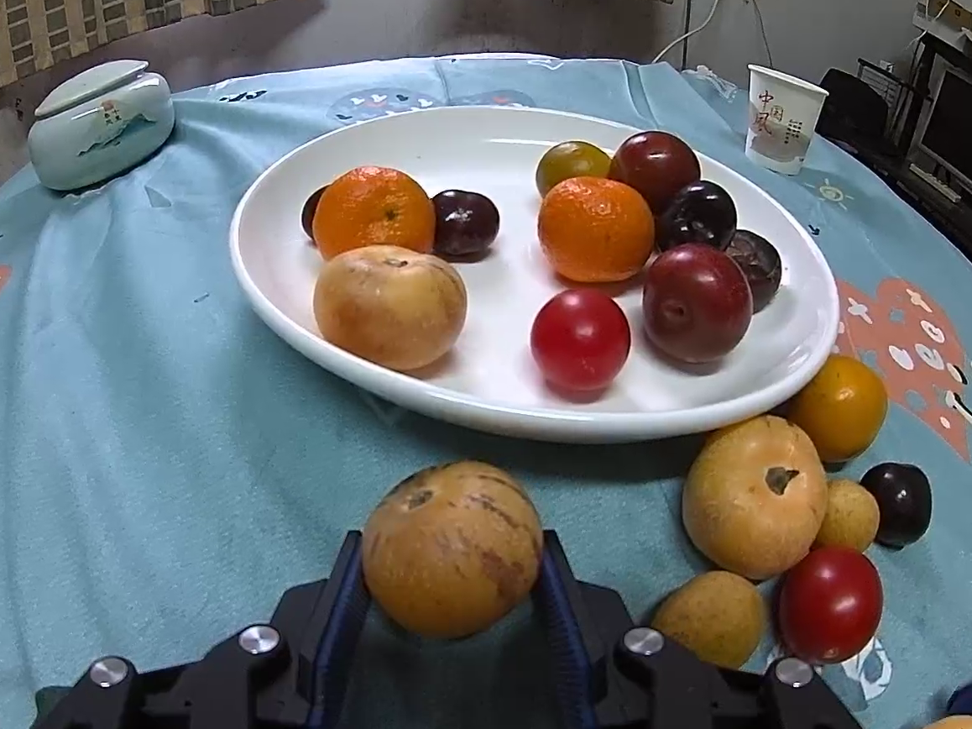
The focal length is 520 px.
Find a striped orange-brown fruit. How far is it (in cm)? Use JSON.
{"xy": [446, 534], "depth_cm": 9.8}
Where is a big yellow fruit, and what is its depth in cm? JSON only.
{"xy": [756, 496], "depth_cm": 11.2}
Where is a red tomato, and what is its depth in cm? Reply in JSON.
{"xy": [829, 605], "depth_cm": 9.5}
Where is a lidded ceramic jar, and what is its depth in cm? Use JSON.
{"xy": [101, 127], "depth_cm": 28.3}
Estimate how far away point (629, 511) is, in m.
0.138
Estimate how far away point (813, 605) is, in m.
0.098
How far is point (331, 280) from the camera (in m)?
0.140
